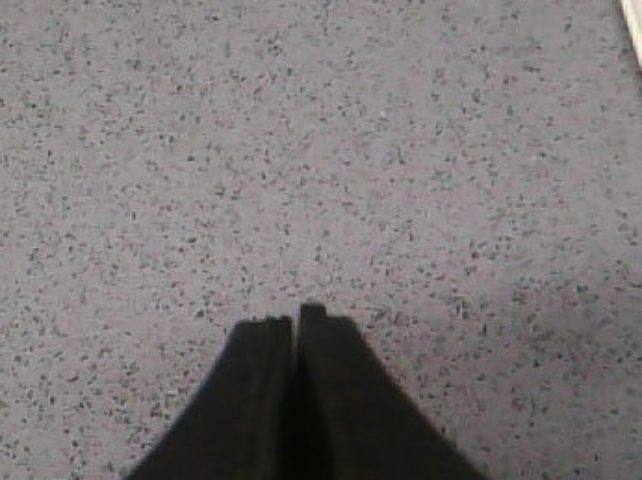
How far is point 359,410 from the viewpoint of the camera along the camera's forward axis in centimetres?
9.3

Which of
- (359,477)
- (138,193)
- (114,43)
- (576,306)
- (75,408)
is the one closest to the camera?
(359,477)

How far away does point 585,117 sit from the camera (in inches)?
13.37

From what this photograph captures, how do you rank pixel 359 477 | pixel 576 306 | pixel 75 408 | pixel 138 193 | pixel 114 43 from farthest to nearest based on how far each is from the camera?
1. pixel 114 43
2. pixel 138 193
3. pixel 75 408
4. pixel 576 306
5. pixel 359 477

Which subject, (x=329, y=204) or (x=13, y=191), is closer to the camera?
(x=329, y=204)

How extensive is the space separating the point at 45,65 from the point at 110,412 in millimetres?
160

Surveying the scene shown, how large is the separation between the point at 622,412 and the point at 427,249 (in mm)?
84

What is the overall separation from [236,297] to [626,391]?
0.139 metres

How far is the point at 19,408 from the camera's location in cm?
34.8

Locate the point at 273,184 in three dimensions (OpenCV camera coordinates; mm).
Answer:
(-19, -22, 357)

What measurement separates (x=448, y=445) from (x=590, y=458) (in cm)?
23.4

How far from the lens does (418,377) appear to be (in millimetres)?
322

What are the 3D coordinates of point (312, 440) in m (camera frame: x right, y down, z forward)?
(-0.001, 0.021, 0.099)

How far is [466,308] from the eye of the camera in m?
0.326

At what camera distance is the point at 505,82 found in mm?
351

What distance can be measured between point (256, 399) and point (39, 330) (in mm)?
280

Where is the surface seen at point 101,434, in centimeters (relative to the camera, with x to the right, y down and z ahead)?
(-8.0, 7.1, 33.8)

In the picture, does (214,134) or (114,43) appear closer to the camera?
(214,134)

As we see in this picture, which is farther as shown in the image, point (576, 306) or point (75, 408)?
point (75, 408)

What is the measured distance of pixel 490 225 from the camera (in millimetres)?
334

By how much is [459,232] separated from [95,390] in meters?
0.147

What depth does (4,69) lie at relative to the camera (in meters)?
0.403

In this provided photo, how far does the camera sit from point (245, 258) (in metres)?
0.349
